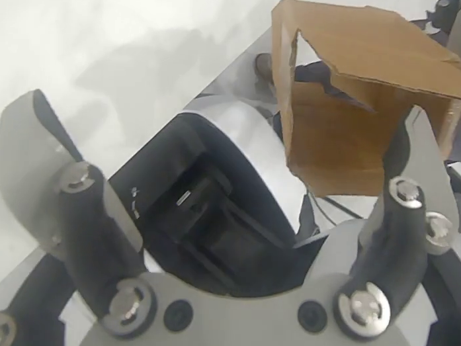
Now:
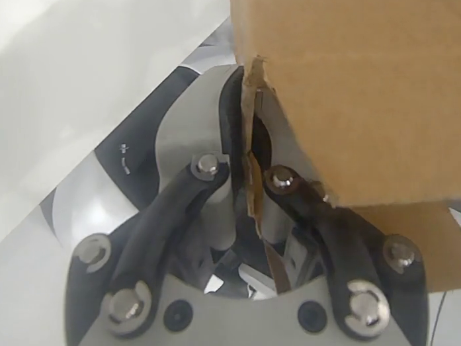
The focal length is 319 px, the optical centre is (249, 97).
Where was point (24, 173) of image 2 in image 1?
hidden
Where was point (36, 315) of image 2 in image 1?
out of view
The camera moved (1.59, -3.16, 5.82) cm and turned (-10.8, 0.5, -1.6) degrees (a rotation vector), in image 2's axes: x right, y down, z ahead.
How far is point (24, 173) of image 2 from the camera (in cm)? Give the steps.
Match in image 1: hidden, so can't triangulate
Depth by eye ≈ 21.7 cm
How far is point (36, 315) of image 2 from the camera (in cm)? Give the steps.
Match in image 1: out of view, so can't triangulate
Depth by eye ≈ 77.9 cm
